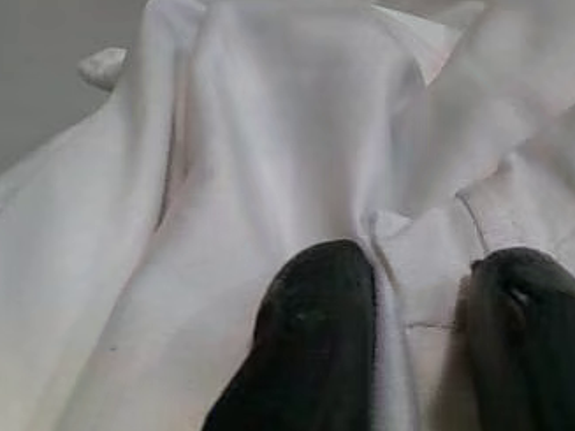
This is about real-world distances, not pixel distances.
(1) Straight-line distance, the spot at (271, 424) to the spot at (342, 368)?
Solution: 10mm.
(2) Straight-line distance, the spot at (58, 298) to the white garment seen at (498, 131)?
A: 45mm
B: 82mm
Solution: B
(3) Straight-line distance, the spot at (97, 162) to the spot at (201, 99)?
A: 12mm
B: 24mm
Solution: B
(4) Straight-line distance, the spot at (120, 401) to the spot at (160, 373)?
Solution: 6mm.
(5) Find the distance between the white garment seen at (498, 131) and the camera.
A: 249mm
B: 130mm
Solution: B
